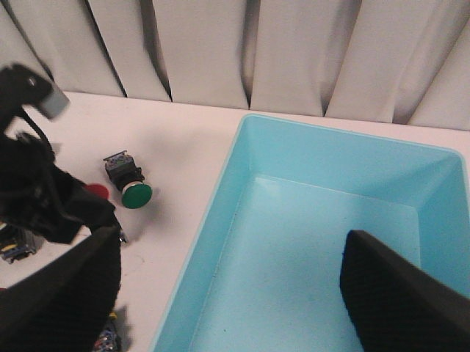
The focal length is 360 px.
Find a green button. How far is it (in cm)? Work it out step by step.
Pixel: (137, 194)
Opposite edges: (122, 196), (150, 196)
Apparent size = 150 - 122 = 28 px
Physical size ~ 3.6 cm
Depth = focal length * physical size / apparent size = 360 * 3.6 / 28 = 46.3 cm
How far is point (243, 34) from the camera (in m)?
0.469
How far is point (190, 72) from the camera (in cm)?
52.3
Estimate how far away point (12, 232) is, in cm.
39.7
